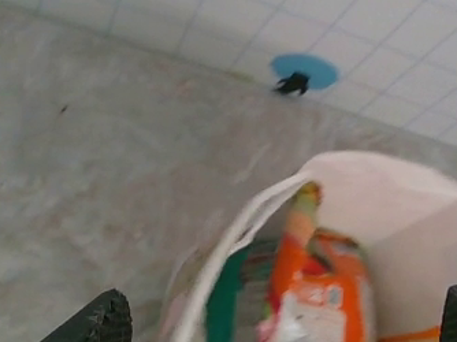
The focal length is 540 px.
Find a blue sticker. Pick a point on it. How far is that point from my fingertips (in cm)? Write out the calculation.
Where the fingertips would meet: at (286, 315), depth: about 9.6 cm
Blue sticker: at (322, 73), depth: about 66.8 cm
Forward = object depth - fingertip depth = 66.8 - 9.6 = 57.2 cm
Right of the fingertips: about 5.2 cm
Down from the fingertips: about -10.5 cm
Straight-line distance = sqrt(forward^2 + right^2 + down^2) = sqrt(57.2^2 + 5.2^2 + (-10.5)^2) = 58.4 cm
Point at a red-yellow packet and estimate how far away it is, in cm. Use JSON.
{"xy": [318, 327], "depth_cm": 31.1}
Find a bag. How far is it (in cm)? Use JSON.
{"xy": [422, 227], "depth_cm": 36.7}
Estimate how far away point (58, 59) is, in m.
0.545
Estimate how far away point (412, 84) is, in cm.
68.7
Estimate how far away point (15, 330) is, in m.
0.414
